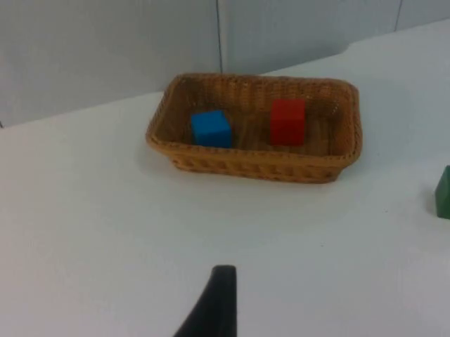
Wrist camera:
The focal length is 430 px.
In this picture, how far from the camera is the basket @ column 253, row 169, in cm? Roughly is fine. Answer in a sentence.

The basket @ column 253, row 169 is at a depth of 60 cm.

